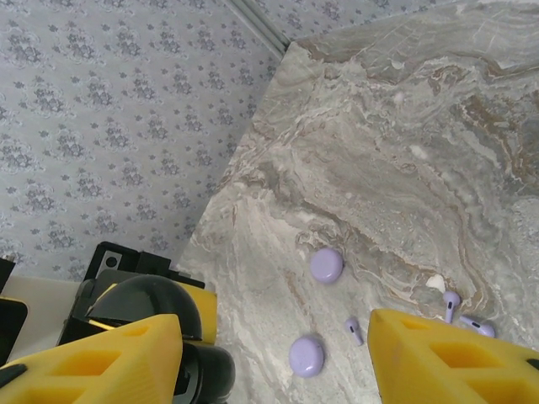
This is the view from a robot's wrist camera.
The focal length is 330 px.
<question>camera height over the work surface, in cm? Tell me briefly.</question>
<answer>The camera is at 39.2 cm.</answer>
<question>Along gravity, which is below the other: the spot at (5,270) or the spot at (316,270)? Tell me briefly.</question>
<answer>It's the spot at (316,270).</answer>
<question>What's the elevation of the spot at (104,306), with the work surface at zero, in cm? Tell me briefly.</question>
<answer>Its height is 34.6 cm.</answer>
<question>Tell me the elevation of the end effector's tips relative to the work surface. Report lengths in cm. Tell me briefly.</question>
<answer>The tips are 31.8 cm up.</answer>
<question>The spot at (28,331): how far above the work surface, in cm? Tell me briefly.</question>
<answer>Its height is 34.6 cm.</answer>
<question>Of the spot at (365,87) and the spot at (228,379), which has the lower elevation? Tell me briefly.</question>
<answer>It's the spot at (365,87).</answer>
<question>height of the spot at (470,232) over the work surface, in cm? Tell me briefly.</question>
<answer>Its height is 0.0 cm.</answer>
